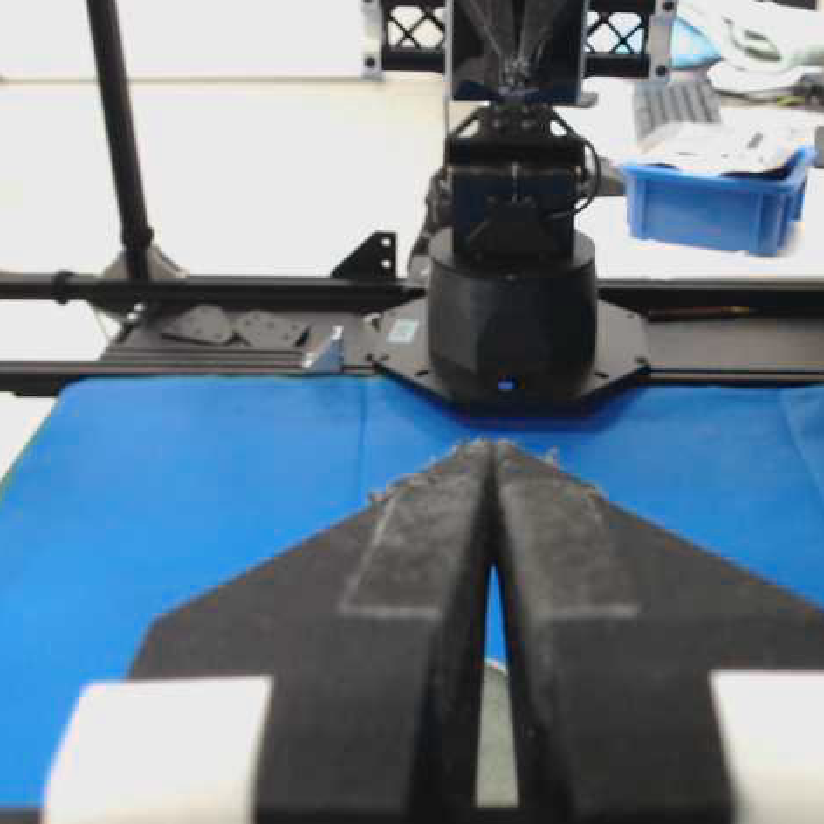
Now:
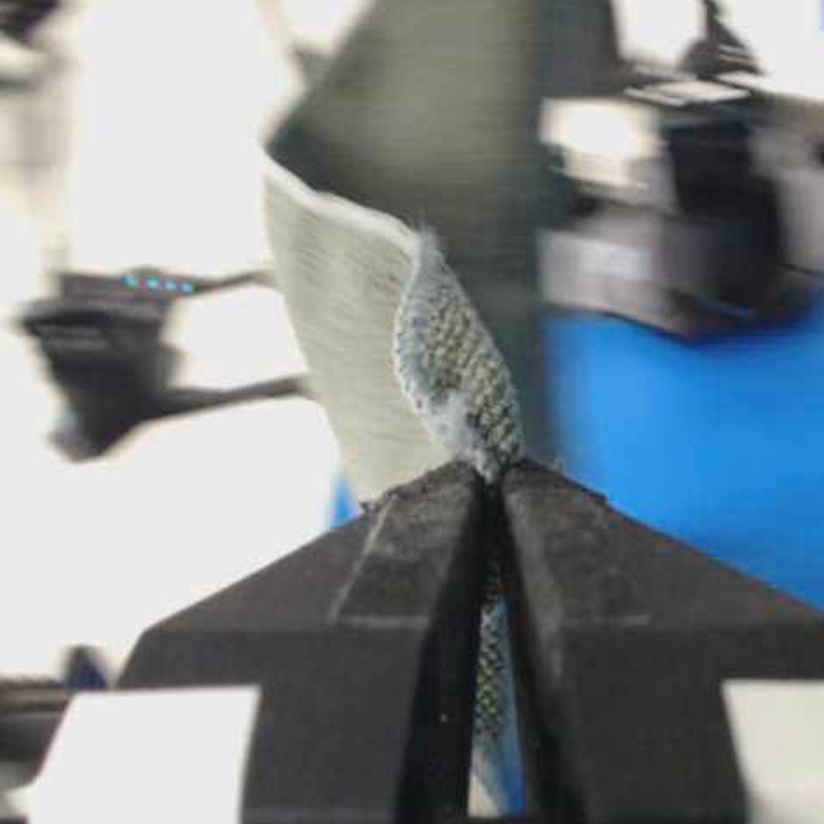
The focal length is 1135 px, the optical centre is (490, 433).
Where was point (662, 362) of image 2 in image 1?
[404, 412]
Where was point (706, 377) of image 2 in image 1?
[446, 433]
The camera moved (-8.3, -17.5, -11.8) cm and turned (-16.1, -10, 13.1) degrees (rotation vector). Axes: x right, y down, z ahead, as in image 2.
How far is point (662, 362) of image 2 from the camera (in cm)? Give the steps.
Match in image 1: (404, 412)
Lens distortion: small
Without the rotation = (404, 412) rotated by (16.1, 10, -13.1) degrees = (562, 82)
Shift in y = 82 - 362 = -280 px
Pixels from centre = 82 - 433 = -351 px
Depth = (focal length * move down - pixels from centre * move ahead) / shift = (1135 * (-17.5) - (-351) * (-11.8)) / (-280) = (-19862.5 - 4141.8) / (-280) = -24004.3 / (-280) = 85.7 cm
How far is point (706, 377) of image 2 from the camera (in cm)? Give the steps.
Match in image 1: (446, 433)
Lens distortion: small
Without the rotation = (446, 433) rotated by (16.1, 10, -13.1) degrees = (610, 93)
Shift in y = 93 - 377 = -284 px
Pixels from centre = 93 - 433 = -340 px
Depth = (focal length * move down - pixels from centre * move ahead) / shift = (1135 * (-17.5) - (-340) * (-11.8)) / (-284) = (-19862.5 - 4012) / (-284) = -23874.5 / (-284) = 84.1 cm
